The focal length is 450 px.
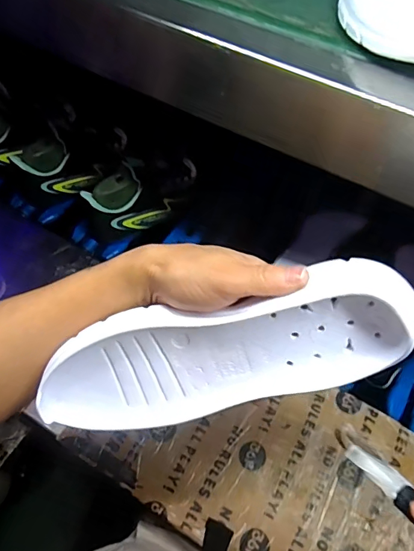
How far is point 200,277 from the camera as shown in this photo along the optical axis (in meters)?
0.315

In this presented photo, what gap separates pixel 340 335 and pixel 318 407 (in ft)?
0.884

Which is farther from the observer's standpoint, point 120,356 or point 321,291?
point 120,356

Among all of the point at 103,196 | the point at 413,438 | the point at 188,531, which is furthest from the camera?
the point at 103,196

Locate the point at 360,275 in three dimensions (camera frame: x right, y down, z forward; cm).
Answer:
(10.8, 0.0, 31.3)

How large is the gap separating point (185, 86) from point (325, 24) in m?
0.446

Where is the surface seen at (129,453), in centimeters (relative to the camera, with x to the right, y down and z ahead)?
(-9.5, 21.8, 54.1)

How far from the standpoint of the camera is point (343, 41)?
0.347 metres

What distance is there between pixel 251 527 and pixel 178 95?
0.668 m

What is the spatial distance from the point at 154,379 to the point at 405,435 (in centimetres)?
36.6

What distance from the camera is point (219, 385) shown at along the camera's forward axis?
0.362m

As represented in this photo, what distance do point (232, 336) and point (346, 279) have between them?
96mm

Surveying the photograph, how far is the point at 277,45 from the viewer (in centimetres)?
33.6

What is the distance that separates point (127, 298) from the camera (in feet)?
1.150

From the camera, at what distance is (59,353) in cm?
34.5

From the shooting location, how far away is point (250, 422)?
559 mm

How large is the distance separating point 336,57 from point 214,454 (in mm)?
441

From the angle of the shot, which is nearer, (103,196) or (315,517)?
(315,517)

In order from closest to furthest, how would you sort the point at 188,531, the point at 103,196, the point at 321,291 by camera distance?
the point at 321,291 → the point at 188,531 → the point at 103,196

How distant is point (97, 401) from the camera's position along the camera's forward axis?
36.4 centimetres

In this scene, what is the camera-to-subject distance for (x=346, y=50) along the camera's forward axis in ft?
1.125

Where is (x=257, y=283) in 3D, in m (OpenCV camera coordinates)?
(0.036, 0.006, 0.312)

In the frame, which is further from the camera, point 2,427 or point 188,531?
point 2,427
